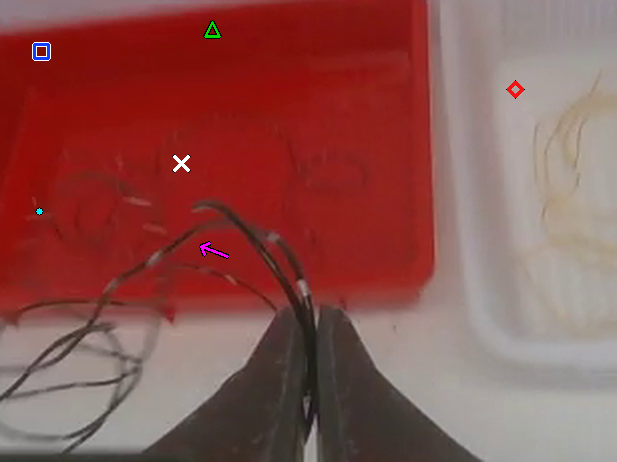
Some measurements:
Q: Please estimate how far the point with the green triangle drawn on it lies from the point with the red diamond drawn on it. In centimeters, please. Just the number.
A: 28.2
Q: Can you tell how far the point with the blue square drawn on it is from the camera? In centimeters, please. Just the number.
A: 76.1
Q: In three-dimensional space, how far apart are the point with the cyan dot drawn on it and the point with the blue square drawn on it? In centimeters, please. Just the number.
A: 15.9
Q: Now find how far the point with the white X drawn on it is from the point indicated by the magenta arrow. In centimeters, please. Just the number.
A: 9.3
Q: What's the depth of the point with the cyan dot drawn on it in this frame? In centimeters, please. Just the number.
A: 73.7
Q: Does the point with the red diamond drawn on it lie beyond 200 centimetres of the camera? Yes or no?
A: no
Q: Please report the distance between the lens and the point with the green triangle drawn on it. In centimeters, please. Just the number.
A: 72.7
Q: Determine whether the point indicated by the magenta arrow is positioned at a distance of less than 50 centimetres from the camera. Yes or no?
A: no
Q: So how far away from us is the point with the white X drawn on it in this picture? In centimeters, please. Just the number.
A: 73.0
